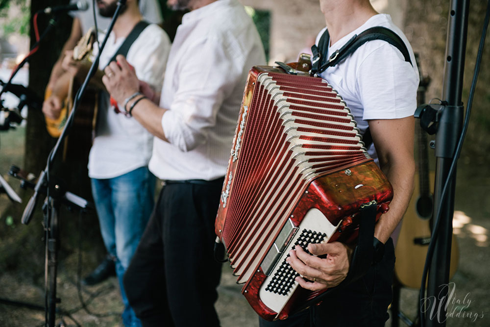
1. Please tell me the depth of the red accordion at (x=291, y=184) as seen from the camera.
The image puts the red accordion at (x=291, y=184) at a depth of 1.5 m.
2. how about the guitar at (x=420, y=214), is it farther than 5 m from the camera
no
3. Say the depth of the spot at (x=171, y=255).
The z-distance from the camera to the spot at (x=171, y=255) is 2.0 m.
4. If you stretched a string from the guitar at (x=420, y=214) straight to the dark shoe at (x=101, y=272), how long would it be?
Measured point to point, the guitar at (x=420, y=214) and the dark shoe at (x=101, y=272) are 1.4 m apart.
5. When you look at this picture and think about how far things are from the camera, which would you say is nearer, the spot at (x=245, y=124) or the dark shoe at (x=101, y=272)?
Weighing the spot at (x=245, y=124) against the dark shoe at (x=101, y=272) for camera distance, the nearer is the spot at (x=245, y=124).
